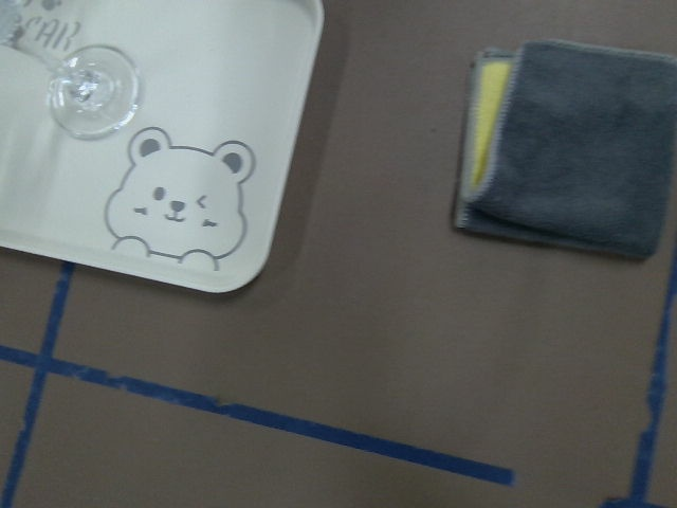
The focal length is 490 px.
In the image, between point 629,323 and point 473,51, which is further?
point 473,51

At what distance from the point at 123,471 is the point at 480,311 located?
0.851 ft

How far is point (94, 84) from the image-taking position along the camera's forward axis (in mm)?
354

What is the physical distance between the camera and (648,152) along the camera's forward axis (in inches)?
11.92

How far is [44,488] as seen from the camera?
0.33 metres

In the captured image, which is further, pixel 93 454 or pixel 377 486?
pixel 93 454

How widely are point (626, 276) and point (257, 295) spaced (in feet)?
0.78

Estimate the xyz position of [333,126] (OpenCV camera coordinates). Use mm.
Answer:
(-4, -87, 337)

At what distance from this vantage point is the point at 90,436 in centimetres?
33.1

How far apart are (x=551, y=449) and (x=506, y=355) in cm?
6.2

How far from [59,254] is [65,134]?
88 mm

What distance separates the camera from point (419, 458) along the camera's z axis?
1.011 feet

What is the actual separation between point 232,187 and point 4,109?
0.19 m

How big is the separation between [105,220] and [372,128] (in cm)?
19.8

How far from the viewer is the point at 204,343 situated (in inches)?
13.01

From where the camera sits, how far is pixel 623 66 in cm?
31.1

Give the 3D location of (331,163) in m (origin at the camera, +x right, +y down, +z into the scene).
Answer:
(-0.006, -0.061, 0.335)

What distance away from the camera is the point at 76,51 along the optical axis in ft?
1.18

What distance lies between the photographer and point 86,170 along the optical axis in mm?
351

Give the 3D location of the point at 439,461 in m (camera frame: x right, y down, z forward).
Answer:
(0.063, 0.131, 0.307)
